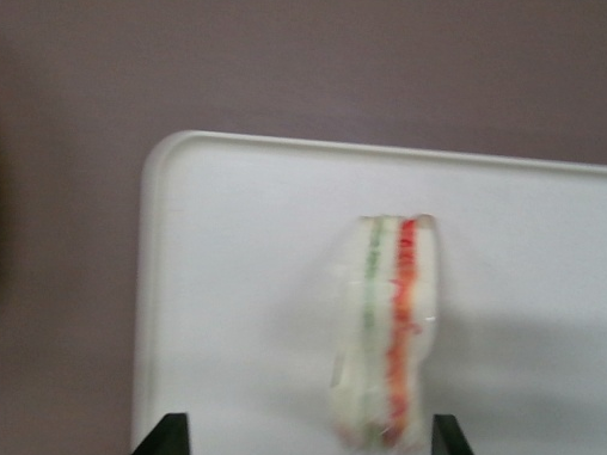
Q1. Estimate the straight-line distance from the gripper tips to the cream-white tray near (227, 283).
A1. approximately 17.2 cm

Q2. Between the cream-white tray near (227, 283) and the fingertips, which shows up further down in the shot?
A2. the fingertips

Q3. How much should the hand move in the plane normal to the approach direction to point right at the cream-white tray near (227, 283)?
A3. left: 6.9 cm, up: 2.2 cm

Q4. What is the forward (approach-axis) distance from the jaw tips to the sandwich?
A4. approximately 9.5 cm

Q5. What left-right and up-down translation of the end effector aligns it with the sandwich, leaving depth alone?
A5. right: 3.4 cm, up: 0.7 cm

